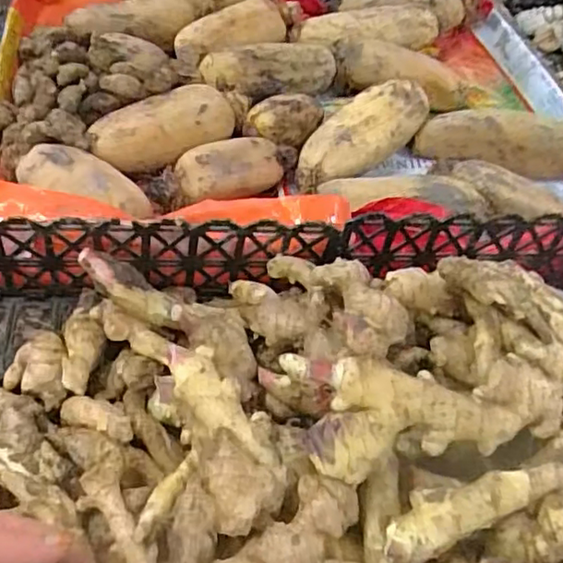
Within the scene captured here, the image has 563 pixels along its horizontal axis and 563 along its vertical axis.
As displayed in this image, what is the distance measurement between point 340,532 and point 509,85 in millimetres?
828

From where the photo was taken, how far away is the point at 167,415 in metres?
0.524

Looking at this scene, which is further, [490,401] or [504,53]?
[504,53]

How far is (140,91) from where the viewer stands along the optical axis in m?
0.733

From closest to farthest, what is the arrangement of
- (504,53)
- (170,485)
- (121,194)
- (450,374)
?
1. (170,485)
2. (450,374)
3. (121,194)
4. (504,53)

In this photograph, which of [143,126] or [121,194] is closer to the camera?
[121,194]

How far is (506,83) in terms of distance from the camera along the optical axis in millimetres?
1033

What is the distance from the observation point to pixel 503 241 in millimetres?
675

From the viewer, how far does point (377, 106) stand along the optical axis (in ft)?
2.640

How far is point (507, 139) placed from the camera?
836 millimetres

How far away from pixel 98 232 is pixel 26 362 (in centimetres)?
13.2

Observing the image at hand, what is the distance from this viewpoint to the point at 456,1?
3.556ft

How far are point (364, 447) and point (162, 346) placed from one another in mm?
189

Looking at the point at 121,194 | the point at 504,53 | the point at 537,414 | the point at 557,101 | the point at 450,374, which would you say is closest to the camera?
the point at 537,414

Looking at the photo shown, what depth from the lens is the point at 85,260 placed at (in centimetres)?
50.6

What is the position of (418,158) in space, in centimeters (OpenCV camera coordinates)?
(18.4, -16.8, 85.7)

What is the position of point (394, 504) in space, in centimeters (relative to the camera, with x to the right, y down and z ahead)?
(8.3, 16.7, 49.0)

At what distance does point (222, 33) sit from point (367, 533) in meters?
0.692

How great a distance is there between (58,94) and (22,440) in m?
0.425

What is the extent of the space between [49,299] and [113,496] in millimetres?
249

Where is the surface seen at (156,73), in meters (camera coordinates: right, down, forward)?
(-0.155, -0.258, 0.746)

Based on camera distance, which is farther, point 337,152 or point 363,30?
point 363,30

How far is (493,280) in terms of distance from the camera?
1.807ft
